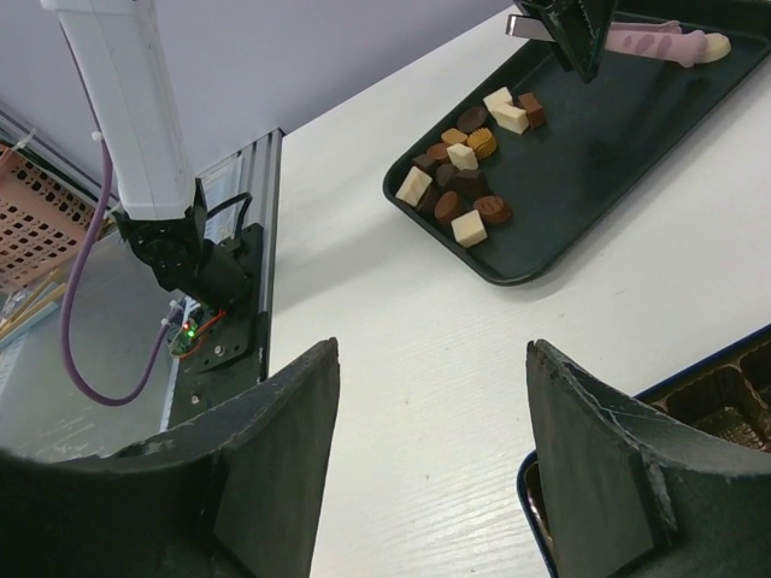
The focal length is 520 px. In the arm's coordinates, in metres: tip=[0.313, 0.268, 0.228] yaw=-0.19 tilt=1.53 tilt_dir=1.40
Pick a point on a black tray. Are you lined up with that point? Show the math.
Black tray: at (565, 169)
Where the gripper would land if lowered straight down: (586, 518)
Offset right in the image ≈ 0.032 m, after correcting for the viewing angle (in raw pixels, the point is left of the landing spot)
Offset up in the image ≈ 0.296 m
Image right, in the arm's axes = (cos(yaw), sin(yaw)) = (cos(-0.19), sin(-0.19)) = (0.982, -0.189)
Image up, in the arm's axes = (-sin(yaw), cos(yaw)) = (0.189, 0.982)
Move = offset right · image right + offset up · image up = 0.032 · (0.982, -0.189) + 0.296 · (0.189, 0.982) = (0.087, 0.285) m
New position = tip + move = (0.313, 0.268) + (0.087, 0.285) = (0.400, 0.553) m
Length of the move = √(0.087² + 0.285²) = 0.298 m
Lined up (within 0.02 m)? 0.298 ≥ 0.02, so no
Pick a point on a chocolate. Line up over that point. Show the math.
Chocolate: at (490, 205)
Where the gripper would land if lowered straight down: (586, 518)
Offset right in the image ≈ -0.038 m
Offset up in the image ≈ 0.266 m
Image right, in the arm's axes = (cos(yaw), sin(yaw)) = (cos(-0.19), sin(-0.19)) = (0.982, -0.189)
Image up, in the arm's axes = (-sin(yaw), cos(yaw)) = (0.189, 0.982)
Move = offset right · image right + offset up · image up = -0.038 · (0.982, -0.189) + 0.266 · (0.189, 0.982) = (0.013, 0.268) m
New position = tip + move = (0.313, 0.268) + (0.013, 0.268) = (0.326, 0.536) m
Length of the move = √(0.013² + 0.268²) = 0.268 m
Lined up before moving (within 0.02 m)? 0.268 ≥ 0.02, so no
